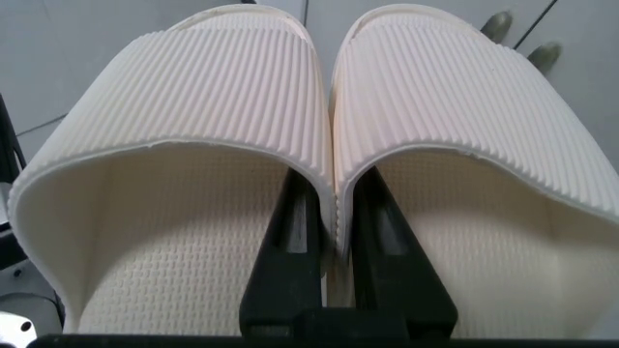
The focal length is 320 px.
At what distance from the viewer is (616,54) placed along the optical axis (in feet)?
0.653

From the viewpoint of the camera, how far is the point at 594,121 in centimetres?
22.3
